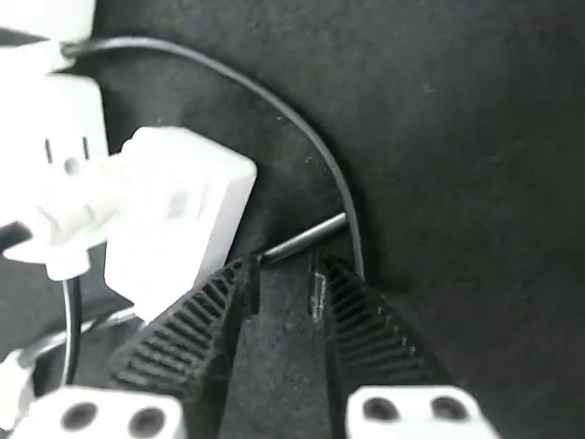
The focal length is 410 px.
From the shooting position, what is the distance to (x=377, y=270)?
11.9cm

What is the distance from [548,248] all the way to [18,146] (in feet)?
0.459

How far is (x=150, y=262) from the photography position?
0.119 m

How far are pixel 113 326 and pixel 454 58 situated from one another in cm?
14.0

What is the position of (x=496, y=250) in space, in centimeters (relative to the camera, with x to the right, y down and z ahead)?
(5.4, 1.0, 10.8)

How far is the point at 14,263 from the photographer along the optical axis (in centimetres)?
15.9

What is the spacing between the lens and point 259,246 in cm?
12.7

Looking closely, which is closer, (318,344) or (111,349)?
(318,344)

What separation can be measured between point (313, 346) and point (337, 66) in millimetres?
83

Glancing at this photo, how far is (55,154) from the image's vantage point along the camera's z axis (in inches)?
4.54

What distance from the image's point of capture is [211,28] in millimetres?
113

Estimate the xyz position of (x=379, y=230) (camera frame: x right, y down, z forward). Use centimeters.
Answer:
(2.6, 0.5, 11.5)

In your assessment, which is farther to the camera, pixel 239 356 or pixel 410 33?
pixel 239 356

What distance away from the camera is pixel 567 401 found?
0.114 m

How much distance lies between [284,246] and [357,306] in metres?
0.031

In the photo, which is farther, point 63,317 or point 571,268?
point 63,317

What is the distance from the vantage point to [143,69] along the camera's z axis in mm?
122

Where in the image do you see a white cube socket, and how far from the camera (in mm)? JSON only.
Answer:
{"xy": [179, 215], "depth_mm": 110}
